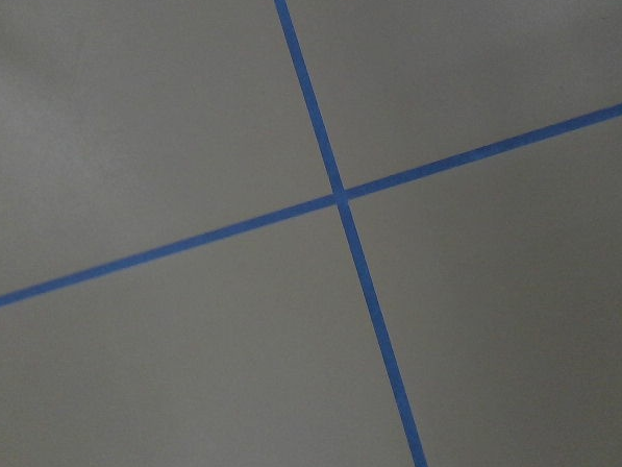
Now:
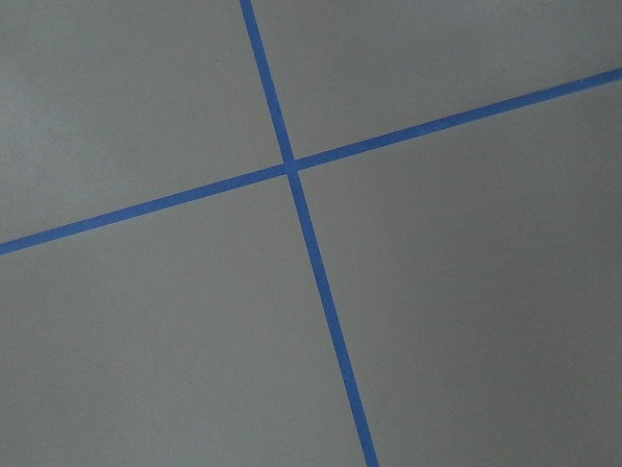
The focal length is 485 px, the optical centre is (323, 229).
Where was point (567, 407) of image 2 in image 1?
[599, 409]
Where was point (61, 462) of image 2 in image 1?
[78, 451]
